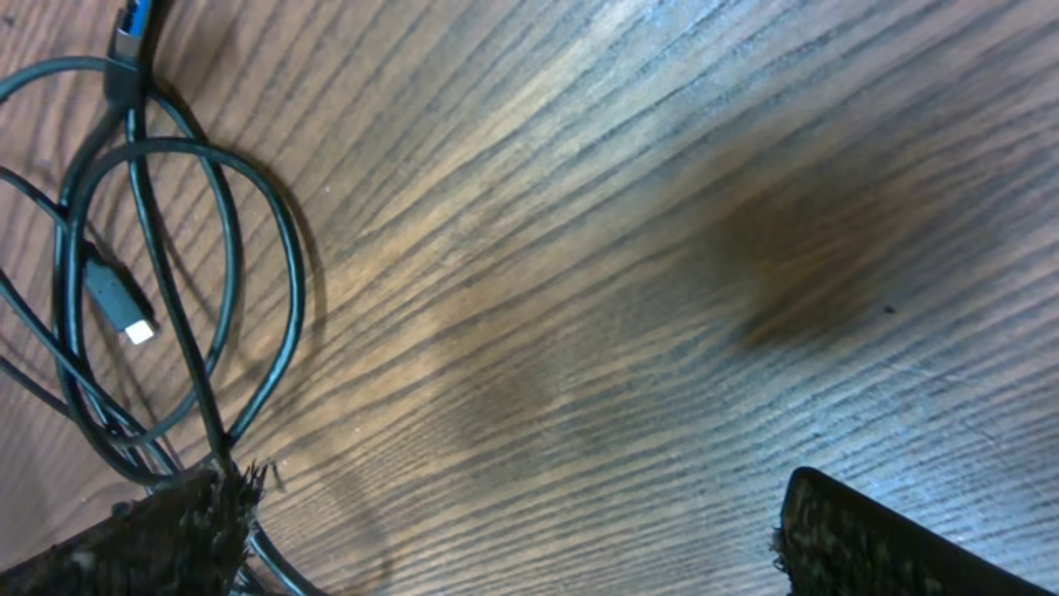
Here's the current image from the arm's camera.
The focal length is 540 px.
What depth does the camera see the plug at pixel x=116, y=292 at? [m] 0.20 metres.
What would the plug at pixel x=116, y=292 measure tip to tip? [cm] 4 centimetres.
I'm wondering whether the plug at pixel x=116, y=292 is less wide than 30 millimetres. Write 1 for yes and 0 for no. 1
